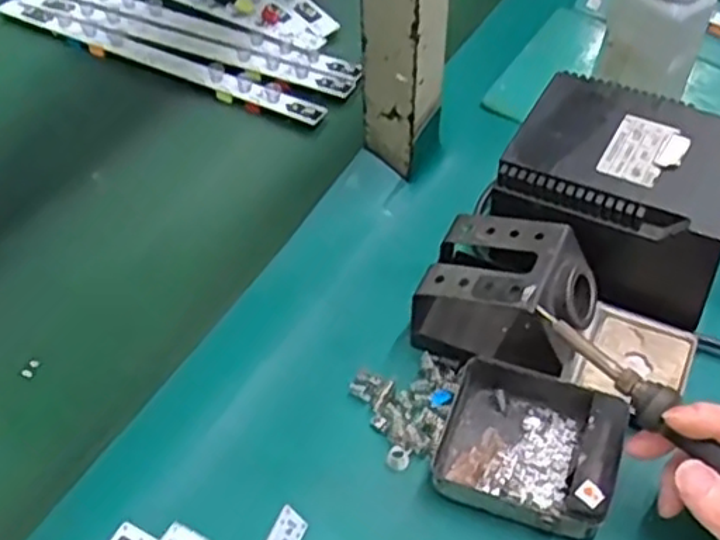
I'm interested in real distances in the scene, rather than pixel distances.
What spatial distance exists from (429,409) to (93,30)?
0.43 m

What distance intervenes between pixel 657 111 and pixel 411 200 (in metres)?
0.17

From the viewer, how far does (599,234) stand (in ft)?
1.51

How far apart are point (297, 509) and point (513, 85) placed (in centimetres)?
36.7

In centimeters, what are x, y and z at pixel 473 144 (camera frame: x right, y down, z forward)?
(8.6, -9.5, 60.4)

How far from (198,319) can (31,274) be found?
0.10 metres

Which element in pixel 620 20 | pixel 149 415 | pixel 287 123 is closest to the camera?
pixel 149 415

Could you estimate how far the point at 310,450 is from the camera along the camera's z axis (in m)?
0.44

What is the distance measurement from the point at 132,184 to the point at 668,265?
14.03 inches

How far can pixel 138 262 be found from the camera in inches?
20.77

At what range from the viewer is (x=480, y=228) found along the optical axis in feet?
1.52

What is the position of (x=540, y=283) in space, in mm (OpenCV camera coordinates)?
(97, 7, 423)

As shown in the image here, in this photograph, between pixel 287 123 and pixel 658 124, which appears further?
pixel 287 123

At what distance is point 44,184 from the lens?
573 millimetres

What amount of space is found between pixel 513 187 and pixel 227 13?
0.33 meters

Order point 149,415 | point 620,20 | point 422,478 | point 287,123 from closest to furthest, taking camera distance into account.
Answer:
point 422,478 → point 149,415 → point 620,20 → point 287,123

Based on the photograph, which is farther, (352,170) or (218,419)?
(352,170)

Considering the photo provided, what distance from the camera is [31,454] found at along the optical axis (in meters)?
0.47

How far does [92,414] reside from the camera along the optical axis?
1.567 feet

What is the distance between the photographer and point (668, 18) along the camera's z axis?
0.52m

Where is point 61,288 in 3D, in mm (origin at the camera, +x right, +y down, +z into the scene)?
(-180, 12, 509)

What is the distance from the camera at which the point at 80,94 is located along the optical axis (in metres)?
0.63

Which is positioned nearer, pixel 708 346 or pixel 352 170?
pixel 708 346
